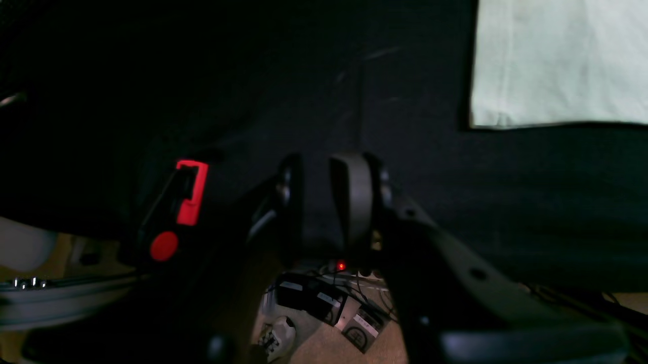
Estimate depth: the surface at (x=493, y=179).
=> Somewhere near 17.0 centimetres.
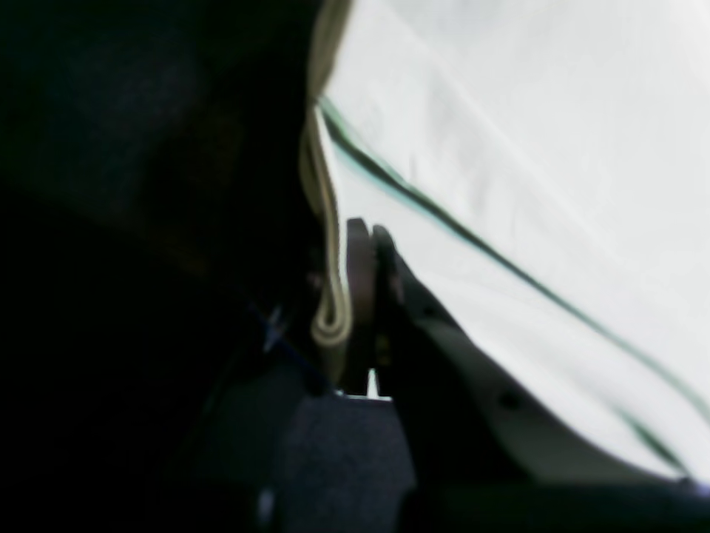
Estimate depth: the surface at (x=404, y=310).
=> Somewhere near 8.6 centimetres.
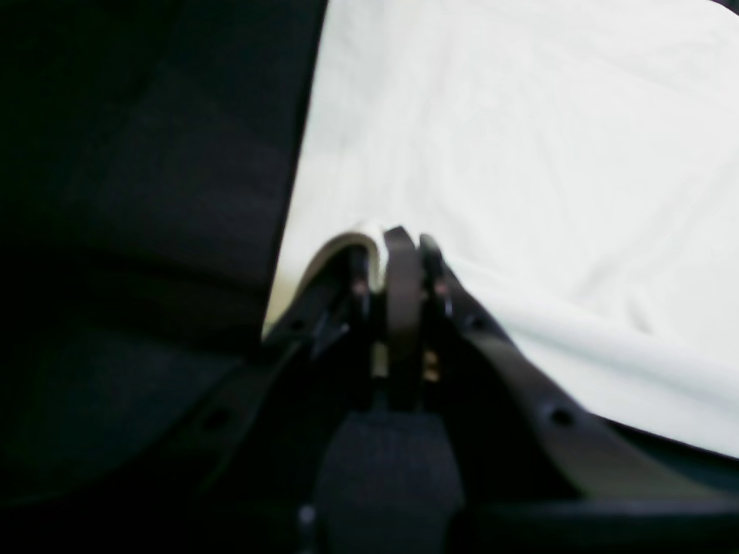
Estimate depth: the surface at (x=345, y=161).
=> Somewhere near 23.4 centimetres.
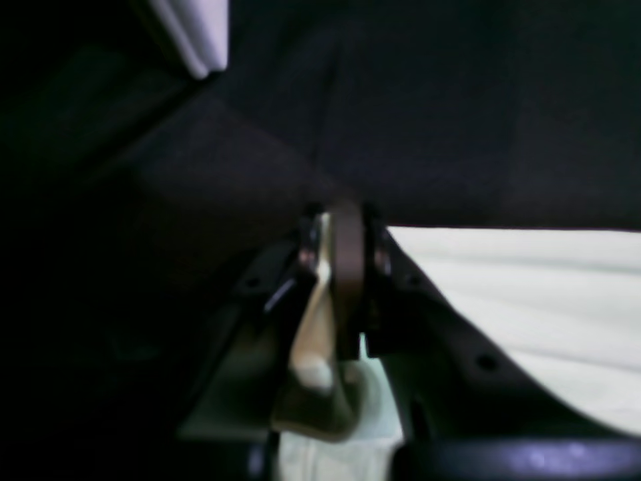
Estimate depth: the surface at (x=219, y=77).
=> Somewhere near 22.0 centimetres.
